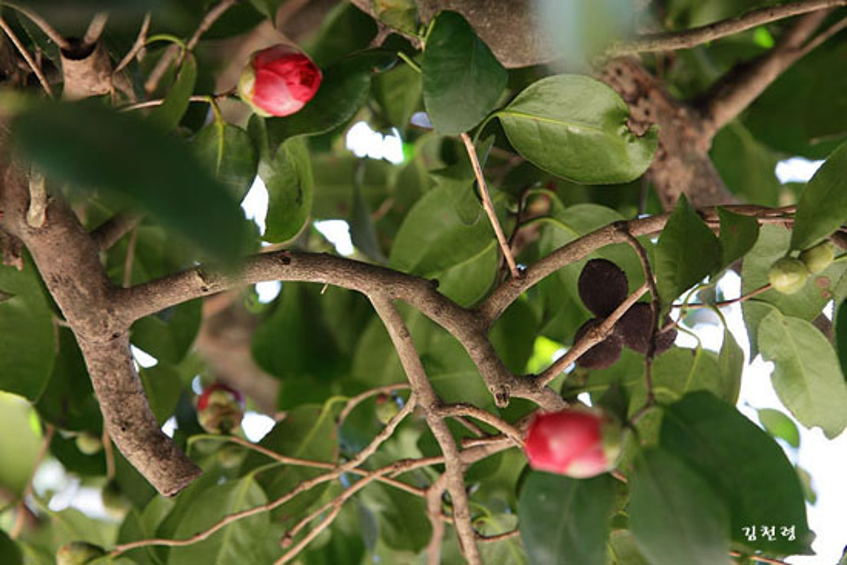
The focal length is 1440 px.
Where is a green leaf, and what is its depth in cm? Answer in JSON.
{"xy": [133, 170], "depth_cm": 38.9}
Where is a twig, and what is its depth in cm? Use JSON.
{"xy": [490, 207], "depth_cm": 60.7}
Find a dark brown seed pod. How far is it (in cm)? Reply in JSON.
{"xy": [641, 330], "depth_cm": 61.6}
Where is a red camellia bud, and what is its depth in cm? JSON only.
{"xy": [573, 442], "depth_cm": 50.4}
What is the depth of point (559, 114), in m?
0.621
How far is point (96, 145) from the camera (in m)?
0.393
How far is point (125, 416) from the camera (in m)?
0.641
